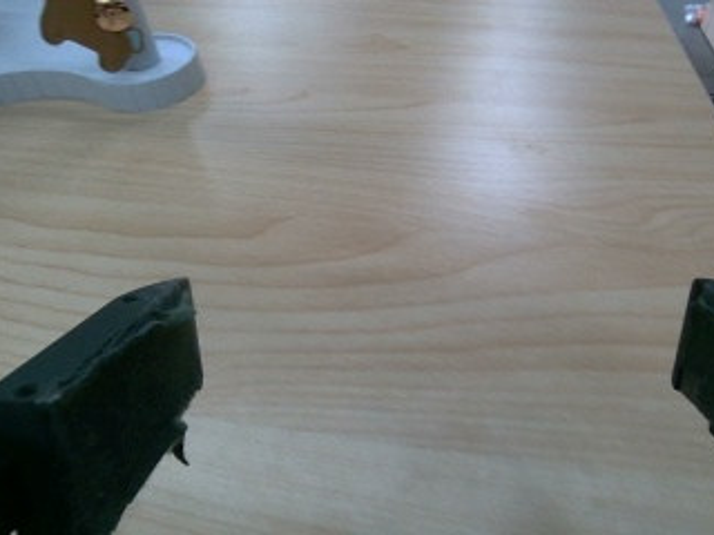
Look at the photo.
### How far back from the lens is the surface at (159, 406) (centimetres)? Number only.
7.7

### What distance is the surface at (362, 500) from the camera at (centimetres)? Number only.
12.7

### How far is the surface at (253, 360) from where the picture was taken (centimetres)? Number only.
15.7

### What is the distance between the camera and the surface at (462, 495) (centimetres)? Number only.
12.6

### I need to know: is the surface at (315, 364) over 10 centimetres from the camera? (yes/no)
Yes.

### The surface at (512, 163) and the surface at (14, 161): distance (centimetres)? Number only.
22.9

